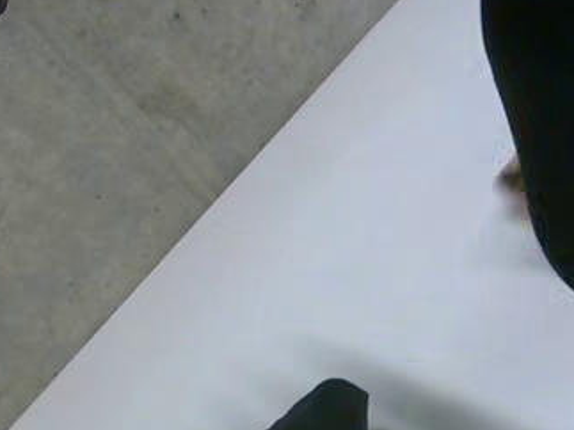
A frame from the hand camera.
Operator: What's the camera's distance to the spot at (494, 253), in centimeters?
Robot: 33.4 centimeters
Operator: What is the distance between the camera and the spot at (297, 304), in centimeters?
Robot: 42.3 centimeters
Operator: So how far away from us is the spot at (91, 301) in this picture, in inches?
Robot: 25.2 inches
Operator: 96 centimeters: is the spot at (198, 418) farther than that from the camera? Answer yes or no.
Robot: no
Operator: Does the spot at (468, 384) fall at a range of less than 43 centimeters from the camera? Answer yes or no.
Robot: yes
